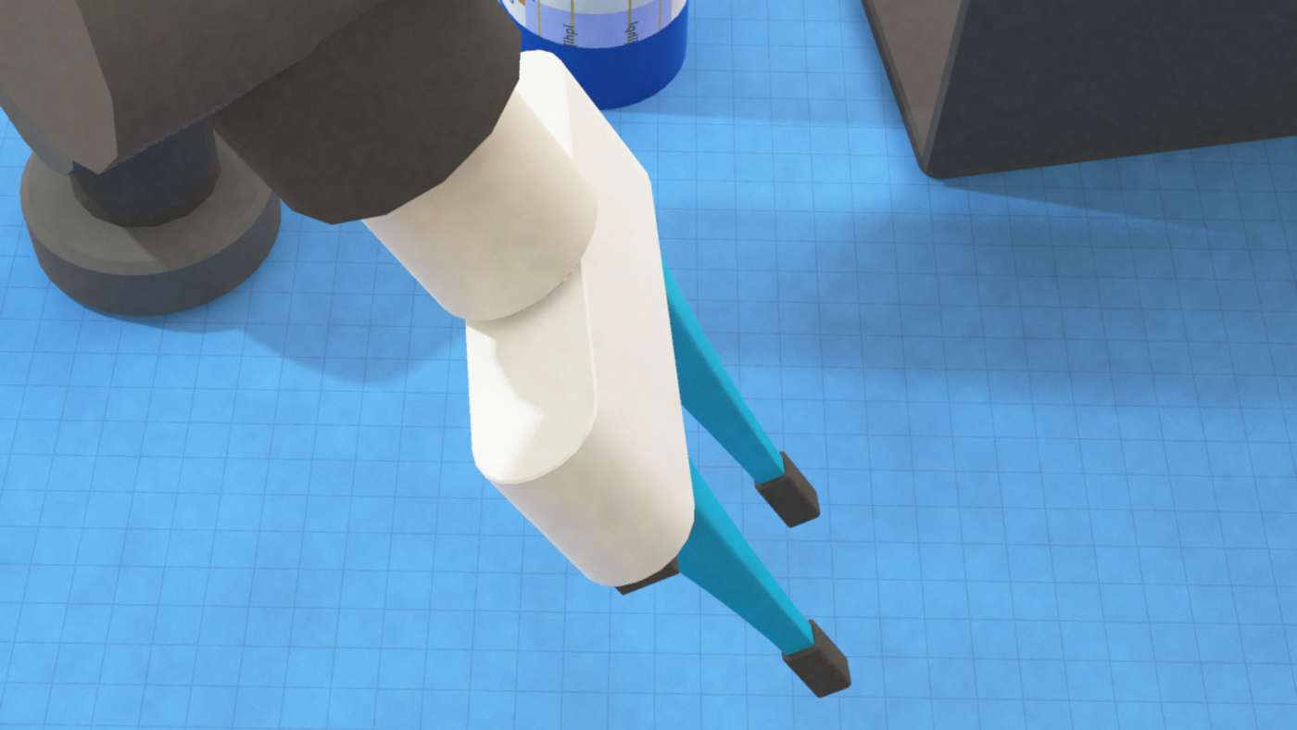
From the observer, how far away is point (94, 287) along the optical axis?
3.017 ft

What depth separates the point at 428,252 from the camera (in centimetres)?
47.6

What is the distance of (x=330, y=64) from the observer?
0.42 metres

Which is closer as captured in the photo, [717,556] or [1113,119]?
[717,556]

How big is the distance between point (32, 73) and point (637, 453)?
0.15 metres

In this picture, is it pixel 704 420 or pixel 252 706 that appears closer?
pixel 704 420

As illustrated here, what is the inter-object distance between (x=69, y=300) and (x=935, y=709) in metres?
0.41

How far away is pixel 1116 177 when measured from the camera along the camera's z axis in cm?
99.6

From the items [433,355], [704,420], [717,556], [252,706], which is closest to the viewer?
[717,556]

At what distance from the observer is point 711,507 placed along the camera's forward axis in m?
0.53

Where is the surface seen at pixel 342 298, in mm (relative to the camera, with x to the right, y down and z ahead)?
(-132, -29, 943)

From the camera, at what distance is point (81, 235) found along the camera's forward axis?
916 millimetres

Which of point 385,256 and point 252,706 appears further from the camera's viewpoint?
point 385,256

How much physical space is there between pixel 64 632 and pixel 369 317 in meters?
0.19

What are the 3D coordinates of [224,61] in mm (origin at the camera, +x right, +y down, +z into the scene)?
(-78, -56, 401)

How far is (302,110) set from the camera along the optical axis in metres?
0.43

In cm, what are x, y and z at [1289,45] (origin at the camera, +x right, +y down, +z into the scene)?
(27.8, -13.8, 95.0)

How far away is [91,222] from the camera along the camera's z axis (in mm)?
920

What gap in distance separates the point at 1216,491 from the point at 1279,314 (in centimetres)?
10.2

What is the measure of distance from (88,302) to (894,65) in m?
0.38

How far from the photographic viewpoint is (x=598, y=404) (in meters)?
0.47

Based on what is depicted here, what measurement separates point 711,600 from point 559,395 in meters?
0.39

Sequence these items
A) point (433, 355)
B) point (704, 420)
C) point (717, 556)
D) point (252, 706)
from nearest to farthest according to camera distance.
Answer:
point (717, 556) → point (704, 420) → point (252, 706) → point (433, 355)
